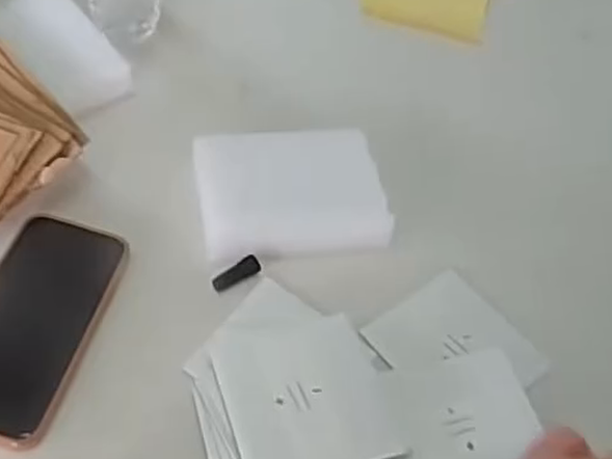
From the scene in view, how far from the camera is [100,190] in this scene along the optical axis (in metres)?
0.516

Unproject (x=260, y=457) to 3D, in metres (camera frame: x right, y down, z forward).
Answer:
(-0.028, 0.124, 0.415)

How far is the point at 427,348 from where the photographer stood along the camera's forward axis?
49.8 cm

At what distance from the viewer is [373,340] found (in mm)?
498

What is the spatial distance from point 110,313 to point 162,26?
0.295m

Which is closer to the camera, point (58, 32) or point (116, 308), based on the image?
point (116, 308)

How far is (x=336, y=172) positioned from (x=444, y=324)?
12.9 centimetres

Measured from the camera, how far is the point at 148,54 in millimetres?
613

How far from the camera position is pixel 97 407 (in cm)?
43.4

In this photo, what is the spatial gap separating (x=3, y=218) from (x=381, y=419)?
27.5 cm

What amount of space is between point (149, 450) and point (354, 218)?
20.8 centimetres

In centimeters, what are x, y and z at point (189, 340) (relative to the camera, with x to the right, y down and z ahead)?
(-7.6, 7.0, 47.1)

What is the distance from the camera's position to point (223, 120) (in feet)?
1.940

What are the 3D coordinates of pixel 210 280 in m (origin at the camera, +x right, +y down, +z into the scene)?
(-0.067, 0.034, 0.498)

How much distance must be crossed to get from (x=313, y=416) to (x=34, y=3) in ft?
1.335

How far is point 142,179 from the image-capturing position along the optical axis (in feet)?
1.741

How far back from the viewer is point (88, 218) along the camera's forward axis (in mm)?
501

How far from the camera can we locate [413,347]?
49.7cm

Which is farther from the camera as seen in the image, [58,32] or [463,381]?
[58,32]

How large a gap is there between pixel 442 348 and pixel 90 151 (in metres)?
0.283
